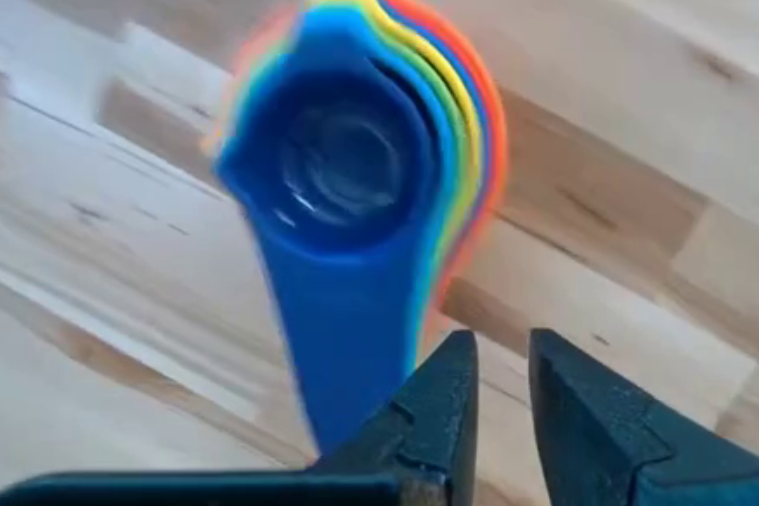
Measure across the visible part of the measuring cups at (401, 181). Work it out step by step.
Physical size ~ 7.4 cm
Edge pixels: (256, 236), (506, 143)
Size in pixels = sqrt((506 - 256)**2 + (236 - 143)**2) = 267 px
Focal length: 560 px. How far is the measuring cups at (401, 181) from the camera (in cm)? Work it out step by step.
Distance = focal length * physical size / size in pixels = 560 * 7.4 / 267 = 15.5 cm
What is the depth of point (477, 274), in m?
0.22
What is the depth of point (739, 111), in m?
0.20
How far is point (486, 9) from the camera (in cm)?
20.2
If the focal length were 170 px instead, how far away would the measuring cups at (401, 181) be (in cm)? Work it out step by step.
Distance = focal length * physical size / size in pixels = 170 * 7.4 / 267 = 4.7 cm
